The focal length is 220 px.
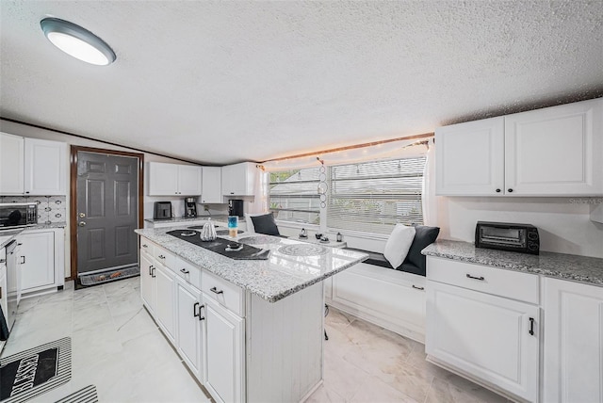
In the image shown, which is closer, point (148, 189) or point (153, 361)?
point (153, 361)

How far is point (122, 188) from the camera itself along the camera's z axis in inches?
156

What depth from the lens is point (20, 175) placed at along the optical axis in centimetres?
283

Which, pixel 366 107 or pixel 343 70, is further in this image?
pixel 366 107

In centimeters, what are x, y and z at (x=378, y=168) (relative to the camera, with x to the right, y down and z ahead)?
(103, -45, 296)

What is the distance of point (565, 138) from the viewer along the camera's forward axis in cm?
153

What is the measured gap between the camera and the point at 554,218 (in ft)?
5.88

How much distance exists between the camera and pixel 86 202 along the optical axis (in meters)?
3.60

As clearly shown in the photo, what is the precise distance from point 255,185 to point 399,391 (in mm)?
3743

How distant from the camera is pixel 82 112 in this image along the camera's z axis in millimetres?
2555

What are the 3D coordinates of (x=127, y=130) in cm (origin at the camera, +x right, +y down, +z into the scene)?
(-242, -99, 306)

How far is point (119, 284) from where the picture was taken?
334 cm

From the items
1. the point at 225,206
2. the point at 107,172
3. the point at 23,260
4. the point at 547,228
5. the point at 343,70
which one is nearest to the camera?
the point at 343,70

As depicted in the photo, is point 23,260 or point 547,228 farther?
point 23,260

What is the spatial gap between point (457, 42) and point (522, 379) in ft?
6.91

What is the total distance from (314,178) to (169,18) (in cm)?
281

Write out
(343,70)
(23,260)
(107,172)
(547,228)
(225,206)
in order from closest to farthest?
1. (343,70)
2. (547,228)
3. (23,260)
4. (107,172)
5. (225,206)

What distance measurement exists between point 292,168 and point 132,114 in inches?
89.7

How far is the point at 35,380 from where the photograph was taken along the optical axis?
1.62 meters

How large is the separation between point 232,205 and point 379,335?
3562 millimetres

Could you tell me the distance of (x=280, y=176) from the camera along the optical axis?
14.3 ft

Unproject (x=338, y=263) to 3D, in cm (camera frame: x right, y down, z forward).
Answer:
(25, 41, 145)

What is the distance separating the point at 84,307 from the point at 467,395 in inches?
157
